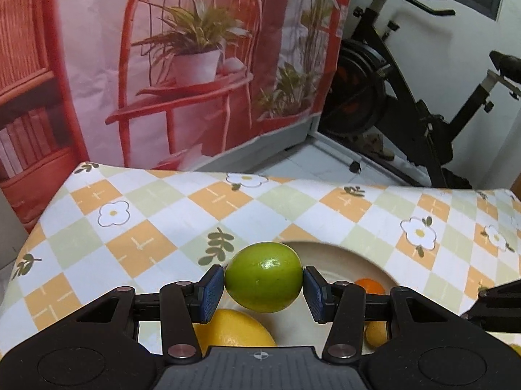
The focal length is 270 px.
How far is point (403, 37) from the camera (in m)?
1.062
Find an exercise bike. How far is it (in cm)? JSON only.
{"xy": [358, 103], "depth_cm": 116.7}
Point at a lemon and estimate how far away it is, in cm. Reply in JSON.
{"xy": [229, 327], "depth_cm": 15.4}
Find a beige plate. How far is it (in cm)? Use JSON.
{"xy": [292, 326], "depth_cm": 20.9}
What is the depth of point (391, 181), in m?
1.252
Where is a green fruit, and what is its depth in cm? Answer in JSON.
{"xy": [263, 276], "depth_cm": 14.1}
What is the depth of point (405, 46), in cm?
108.3
